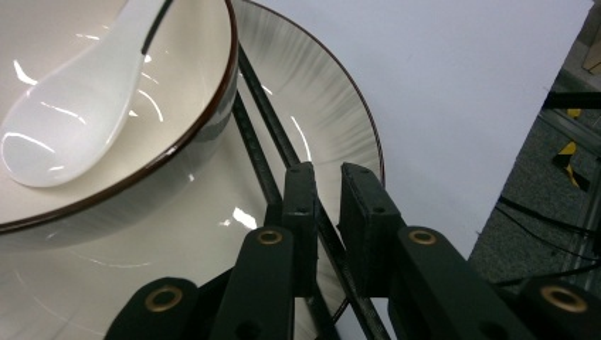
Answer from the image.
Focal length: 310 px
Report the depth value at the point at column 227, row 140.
It's about 15.1cm away.
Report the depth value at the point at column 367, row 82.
It's about 18.0cm away.
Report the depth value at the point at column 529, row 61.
It's about 20.8cm away.
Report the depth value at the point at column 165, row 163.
It's about 6.9cm away.
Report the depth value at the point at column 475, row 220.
It's about 15.7cm away.
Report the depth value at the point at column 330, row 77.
It's about 14.5cm away.
